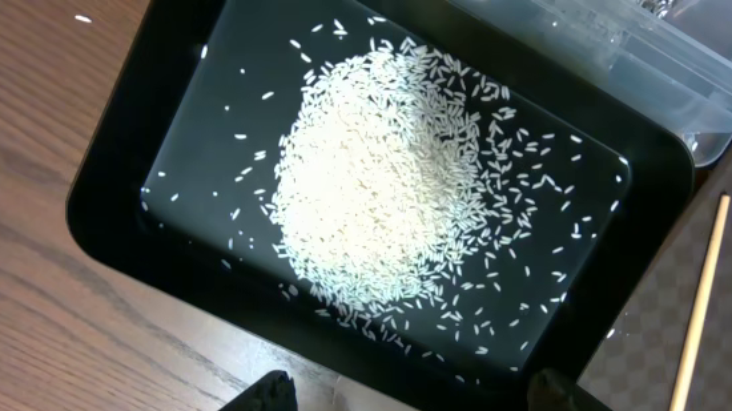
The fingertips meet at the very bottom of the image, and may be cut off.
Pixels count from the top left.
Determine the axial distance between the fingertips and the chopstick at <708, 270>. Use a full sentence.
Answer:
In the gripper's forward direction, the gap from the tips to the chopstick at <708, 270> measures 6.4 in.
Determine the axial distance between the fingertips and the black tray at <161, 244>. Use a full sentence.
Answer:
In the gripper's forward direction, the gap from the tips to the black tray at <161, 244> measures 5.9 in.
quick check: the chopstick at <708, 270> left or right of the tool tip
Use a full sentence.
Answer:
The side of the gripper that the chopstick at <708, 270> is on is the right.
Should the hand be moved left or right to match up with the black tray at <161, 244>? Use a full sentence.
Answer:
Relative to my fingers, the black tray at <161, 244> is on my left.
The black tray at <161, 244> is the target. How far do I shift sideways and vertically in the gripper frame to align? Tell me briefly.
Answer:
Go 5.6 in left and 1.5 in down.
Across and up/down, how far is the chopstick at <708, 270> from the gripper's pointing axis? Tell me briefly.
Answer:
Move the gripper 7.4 in right and 2.5 in down.
